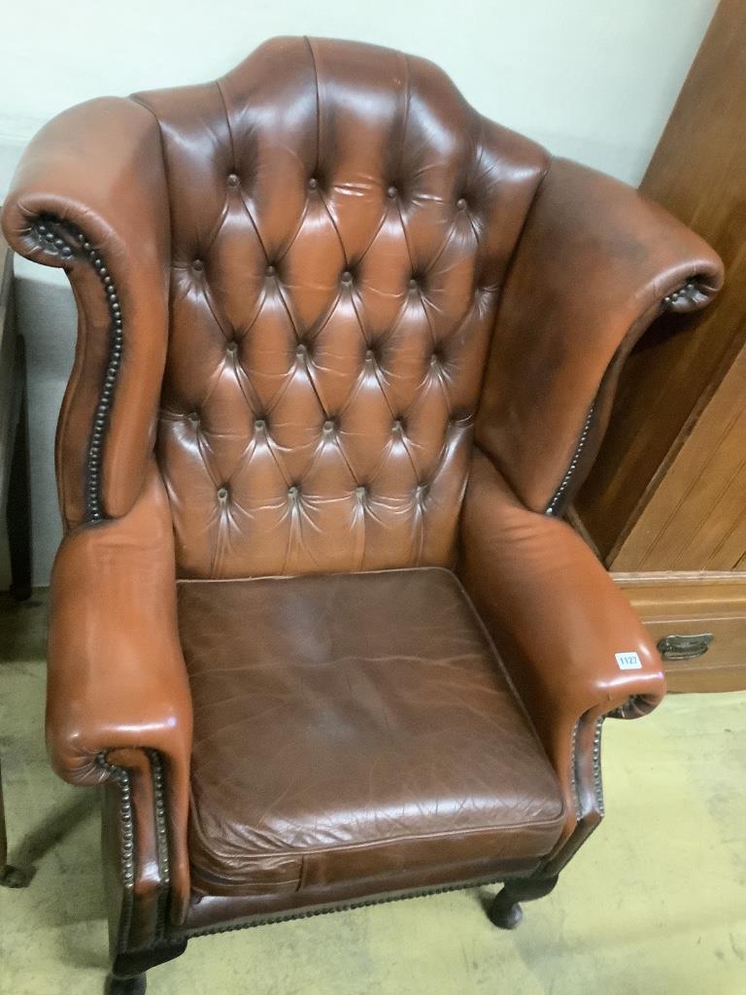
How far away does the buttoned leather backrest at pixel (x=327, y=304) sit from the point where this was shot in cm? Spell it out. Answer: One hundred fifty-five centimetres
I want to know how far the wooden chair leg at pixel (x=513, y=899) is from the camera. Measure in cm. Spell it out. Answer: One hundred sixty-three centimetres
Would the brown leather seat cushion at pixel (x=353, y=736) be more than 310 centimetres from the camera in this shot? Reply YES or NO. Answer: NO
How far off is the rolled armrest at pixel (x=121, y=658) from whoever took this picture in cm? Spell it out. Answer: One hundred twenty-seven centimetres
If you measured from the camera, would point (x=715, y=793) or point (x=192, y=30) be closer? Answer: Point (x=192, y=30)
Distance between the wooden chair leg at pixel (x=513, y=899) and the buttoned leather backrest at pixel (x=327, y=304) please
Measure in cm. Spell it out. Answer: Eighty-six centimetres
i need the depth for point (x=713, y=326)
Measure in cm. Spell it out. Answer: One hundred sixty-one centimetres
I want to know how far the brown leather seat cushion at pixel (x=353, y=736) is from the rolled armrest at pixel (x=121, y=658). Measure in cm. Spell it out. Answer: Thirty-one centimetres
